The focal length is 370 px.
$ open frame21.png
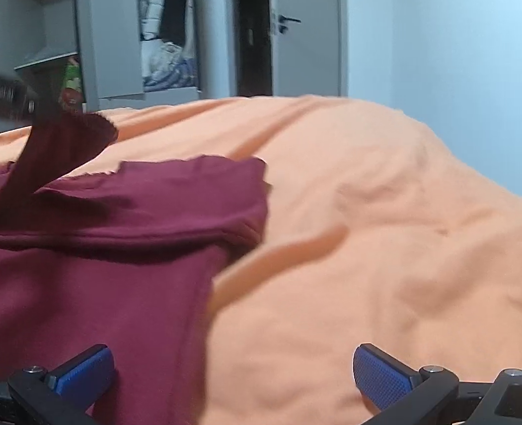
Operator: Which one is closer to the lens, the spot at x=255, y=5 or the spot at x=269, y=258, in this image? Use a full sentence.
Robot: For the spot at x=255, y=5 versus the spot at x=269, y=258, closer to the camera is the spot at x=269, y=258.
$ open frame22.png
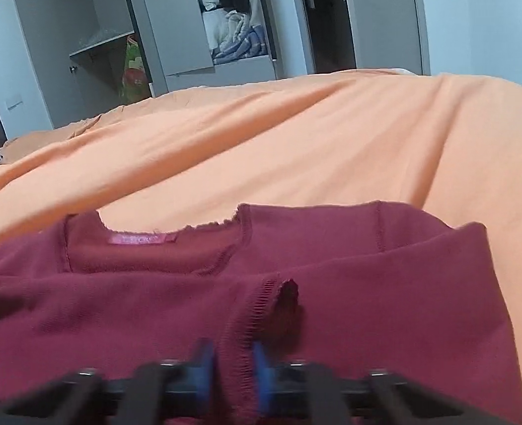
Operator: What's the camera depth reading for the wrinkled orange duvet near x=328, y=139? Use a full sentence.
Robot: The wrinkled orange duvet near x=328, y=139 sits 0.42 m from the camera.
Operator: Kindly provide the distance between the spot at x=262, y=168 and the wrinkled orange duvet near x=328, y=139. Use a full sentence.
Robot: The vector from the spot at x=262, y=168 to the wrinkled orange duvet near x=328, y=139 has a length of 0.09 m.
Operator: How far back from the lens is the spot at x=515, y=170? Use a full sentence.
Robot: The camera sees the spot at x=515, y=170 at a depth of 0.29 m.
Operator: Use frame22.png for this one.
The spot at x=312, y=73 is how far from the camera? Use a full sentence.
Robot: The camera is separated from the spot at x=312, y=73 by 2.48 m.
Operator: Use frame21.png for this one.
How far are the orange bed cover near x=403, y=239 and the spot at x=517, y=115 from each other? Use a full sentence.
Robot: The spot at x=517, y=115 lies at a distance from the orange bed cover near x=403, y=239 of about 1.55 m.
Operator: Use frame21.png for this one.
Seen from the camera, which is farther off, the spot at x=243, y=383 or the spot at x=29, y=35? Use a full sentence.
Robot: Between the spot at x=243, y=383 and the spot at x=29, y=35, the greater distance from the camera belongs to the spot at x=29, y=35.
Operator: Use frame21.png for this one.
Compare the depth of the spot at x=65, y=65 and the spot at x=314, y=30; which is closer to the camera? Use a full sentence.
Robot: Of the spot at x=65, y=65 and the spot at x=314, y=30, the camera is closer to the spot at x=314, y=30.
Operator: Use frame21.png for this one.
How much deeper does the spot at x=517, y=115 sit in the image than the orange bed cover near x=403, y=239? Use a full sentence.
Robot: Taking the orange bed cover near x=403, y=239 as the reference, the spot at x=517, y=115 is farther away by 1.05 m.
